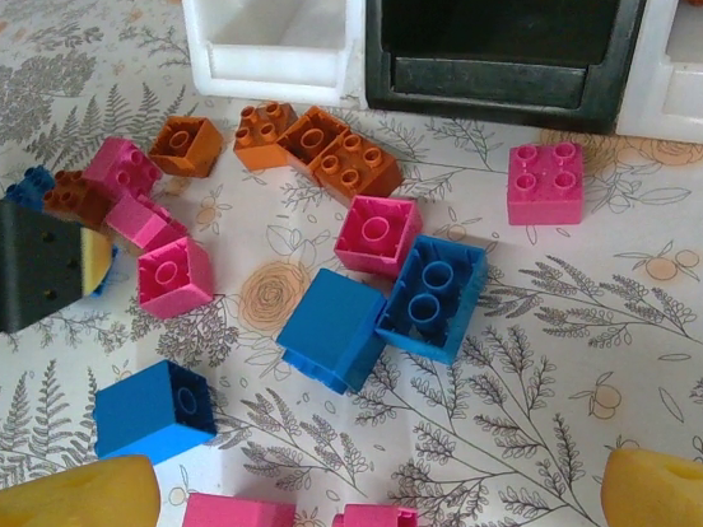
(1) In a mirror-image copy of this photo, is the pink brick at (544, 186) to the right or left of the diamond-turned brown-orange lego at (187, 145)?
Solution: left
(2) In image pixel coordinates, with x growing rightward, does the pink brick at (544, 186) have a smaller x value than the diamond-turned brown-orange lego at (187, 145)?
Solution: no
